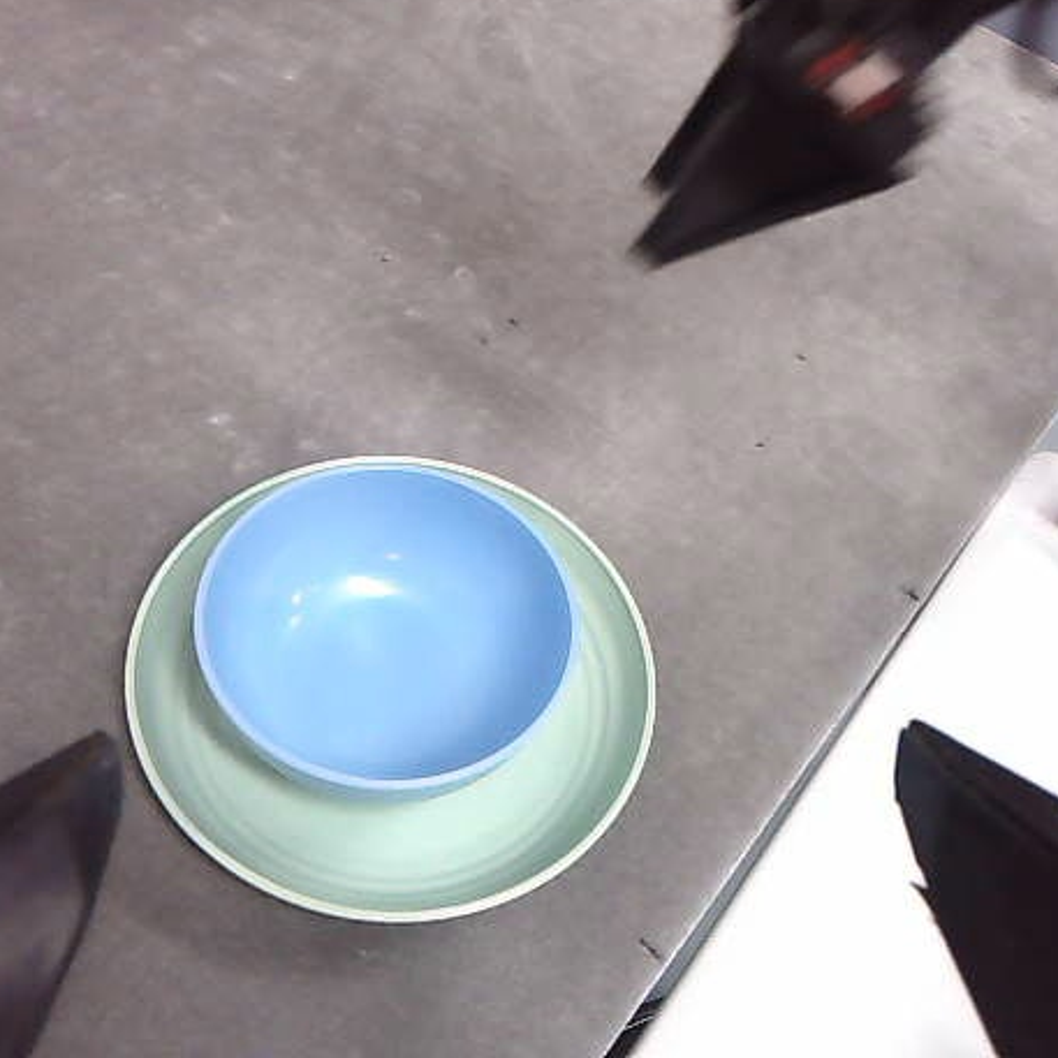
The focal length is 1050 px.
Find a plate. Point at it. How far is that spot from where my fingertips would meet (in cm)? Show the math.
Where the fingertips would meet: pixel (521, 756), depth ≈ 12.3 cm
Plate: pixel (600, 714), depth ≈ 42.0 cm
Ahead = object depth - fingertip depth = 42.0 - 12.3 = 29.7 cm
Right of the fingertips ≈ 3.4 cm
Down from the fingertips ≈ 5.5 cm
Straight-line distance = √(ahead² + right² + down²) = √(29.7² + 3.4² + 5.5²) = 30.4 cm
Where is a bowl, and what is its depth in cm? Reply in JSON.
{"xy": [383, 619], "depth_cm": 43.8}
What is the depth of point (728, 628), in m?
0.471
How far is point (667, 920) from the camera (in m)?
0.385
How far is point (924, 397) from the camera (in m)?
0.596
